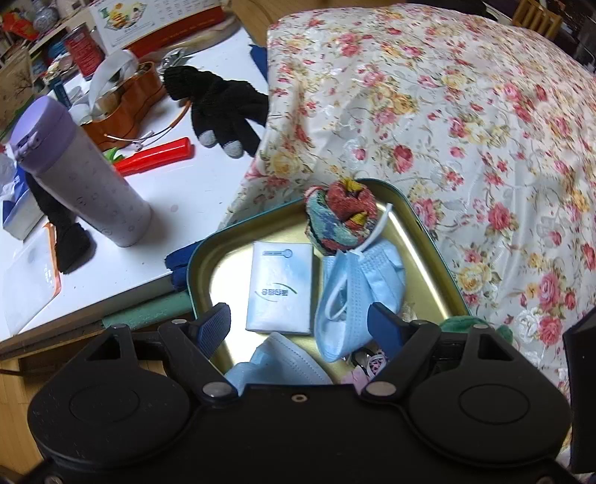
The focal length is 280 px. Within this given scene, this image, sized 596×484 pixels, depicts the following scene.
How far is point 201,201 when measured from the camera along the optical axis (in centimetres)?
28.4

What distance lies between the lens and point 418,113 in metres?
0.222

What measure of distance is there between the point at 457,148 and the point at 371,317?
171mm

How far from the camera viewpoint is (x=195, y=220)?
276mm

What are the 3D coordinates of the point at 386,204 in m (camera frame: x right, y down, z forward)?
(0.080, -0.036, 0.250)

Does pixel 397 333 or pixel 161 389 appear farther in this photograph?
pixel 397 333

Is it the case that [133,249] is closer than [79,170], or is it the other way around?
[79,170]

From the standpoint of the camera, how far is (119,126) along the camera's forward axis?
30.0cm

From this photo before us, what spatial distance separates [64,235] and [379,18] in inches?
20.19

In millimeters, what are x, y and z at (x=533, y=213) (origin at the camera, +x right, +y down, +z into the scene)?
(193, -24, 170)

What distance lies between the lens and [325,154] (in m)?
0.267

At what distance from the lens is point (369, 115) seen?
0.250m

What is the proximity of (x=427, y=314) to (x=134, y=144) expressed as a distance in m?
0.411

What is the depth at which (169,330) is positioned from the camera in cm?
8.6

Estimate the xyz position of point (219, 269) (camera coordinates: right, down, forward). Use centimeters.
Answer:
(-7.3, 2.4, 24.3)

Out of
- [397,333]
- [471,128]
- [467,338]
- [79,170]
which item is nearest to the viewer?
[467,338]

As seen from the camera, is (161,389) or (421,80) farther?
(421,80)

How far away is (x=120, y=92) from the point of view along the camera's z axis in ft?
0.938

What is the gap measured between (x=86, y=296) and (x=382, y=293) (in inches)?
12.25

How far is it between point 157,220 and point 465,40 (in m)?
0.466

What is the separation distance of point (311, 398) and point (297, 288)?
0.146 m

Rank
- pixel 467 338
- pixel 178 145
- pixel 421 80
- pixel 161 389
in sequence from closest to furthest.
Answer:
1. pixel 161 389
2. pixel 467 338
3. pixel 421 80
4. pixel 178 145

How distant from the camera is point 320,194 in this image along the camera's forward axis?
0.205 metres
